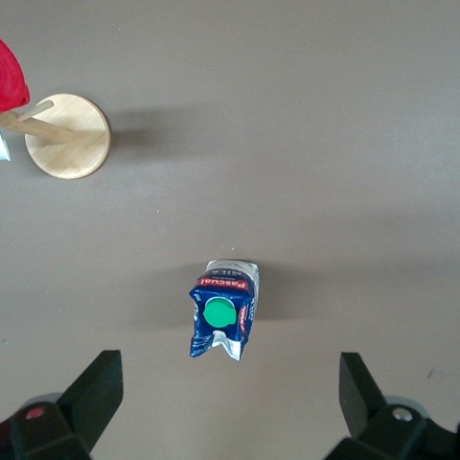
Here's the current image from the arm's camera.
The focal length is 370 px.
How far should the hand move laterally to line up with the green cap? No need to be exact. 3 centimeters left
The green cap: still ahead of the fingertips after they advance 50 centimeters in the direction they face? no
